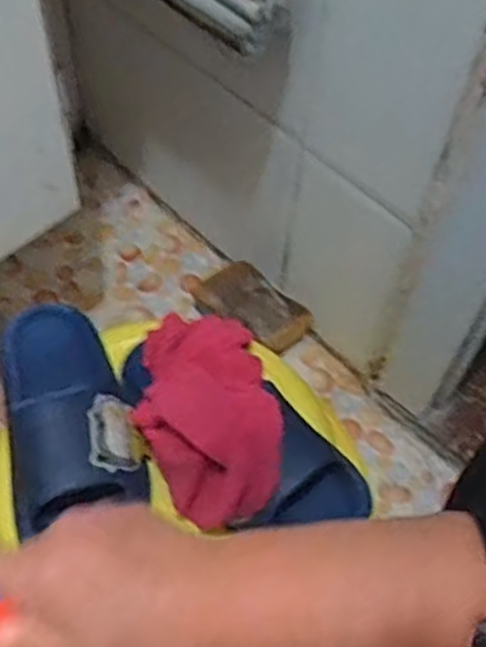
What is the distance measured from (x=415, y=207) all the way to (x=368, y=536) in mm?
415

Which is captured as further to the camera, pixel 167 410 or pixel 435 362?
pixel 435 362

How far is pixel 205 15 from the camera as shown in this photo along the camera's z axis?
661 mm

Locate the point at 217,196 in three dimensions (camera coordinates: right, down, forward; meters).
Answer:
(-0.033, -0.165, 0.982)

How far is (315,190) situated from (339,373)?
26.4 centimetres

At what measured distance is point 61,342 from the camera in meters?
0.75

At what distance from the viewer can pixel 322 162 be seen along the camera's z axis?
78.2 cm

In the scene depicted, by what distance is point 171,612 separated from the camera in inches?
13.65

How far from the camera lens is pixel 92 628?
0.34 metres

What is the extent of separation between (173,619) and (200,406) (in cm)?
29.8

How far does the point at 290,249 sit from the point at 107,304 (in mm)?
269

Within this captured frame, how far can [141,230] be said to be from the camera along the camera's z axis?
1.08 m

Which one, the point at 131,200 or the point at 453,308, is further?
the point at 131,200

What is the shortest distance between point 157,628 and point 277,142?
1.934ft

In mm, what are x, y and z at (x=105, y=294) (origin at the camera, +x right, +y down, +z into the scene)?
(-188, -40, 1030)

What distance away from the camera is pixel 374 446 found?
0.93 meters

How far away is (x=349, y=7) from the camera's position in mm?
628

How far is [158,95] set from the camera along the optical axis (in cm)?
94.7

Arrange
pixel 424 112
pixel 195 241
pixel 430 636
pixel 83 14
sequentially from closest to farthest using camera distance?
pixel 430 636, pixel 424 112, pixel 83 14, pixel 195 241

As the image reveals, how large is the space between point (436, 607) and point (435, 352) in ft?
1.70

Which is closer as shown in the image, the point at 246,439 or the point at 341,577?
the point at 341,577

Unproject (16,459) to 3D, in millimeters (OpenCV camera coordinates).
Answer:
(-205, 123, 690)

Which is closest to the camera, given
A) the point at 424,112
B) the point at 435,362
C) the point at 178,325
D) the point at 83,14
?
the point at 424,112
